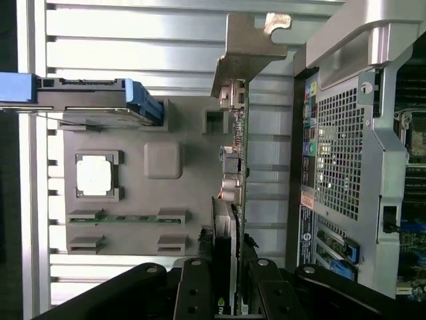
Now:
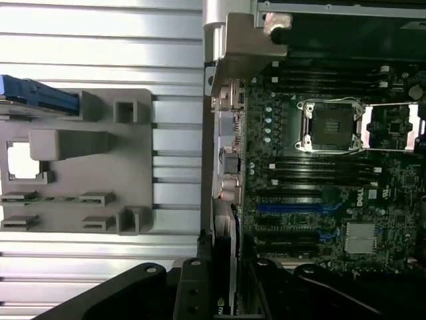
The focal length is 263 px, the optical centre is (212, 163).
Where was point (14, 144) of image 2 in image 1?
[84, 157]
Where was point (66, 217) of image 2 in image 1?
[135, 238]
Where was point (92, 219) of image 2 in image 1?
[169, 241]
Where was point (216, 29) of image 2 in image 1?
[376, 28]
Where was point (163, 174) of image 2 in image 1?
hidden
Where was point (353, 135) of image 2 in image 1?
out of view
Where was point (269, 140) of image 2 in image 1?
hidden
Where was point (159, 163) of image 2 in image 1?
hidden
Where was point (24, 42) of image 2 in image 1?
[95, 46]
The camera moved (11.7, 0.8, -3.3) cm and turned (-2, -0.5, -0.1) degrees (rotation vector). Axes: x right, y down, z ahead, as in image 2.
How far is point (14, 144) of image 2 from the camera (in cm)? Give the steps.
Same point in image 1: (84, 157)
Lens distortion: small
Corrected for the turn = (84, 157) rotated by (2, 0.5, 0.1) degrees = (87, 148)
Shift in x = 87 − 14 = 73 px
Pixels from centre = 87 − 212 = -125 px
Depth = (focal length × move right − pixels from centre × move ahead) / shift = (263 × 11.7 − (-125) × (-3.3)) / 73 = (3077.1 − 412.5) / 73 = 2664.6 / 73 = 36.5 cm
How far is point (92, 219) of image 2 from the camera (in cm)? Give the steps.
Same point in image 1: (169, 241)
Lens distortion: small
Corrected for the turn = (169, 241) rotated by (2, 0.5, 0.1) degrees = (172, 231)
Shift in x = 172 − 92 = 80 px
Pixels from centre = 172 − 212 = -40 px
Depth = (focal length × move right − pixels from centre × move ahead) / shift = (263 × 11.7 − (-40) × (-3.3)) / 80 = (3077.1 − 132) / 80 = 2945.1 / 80 = 36.8 cm
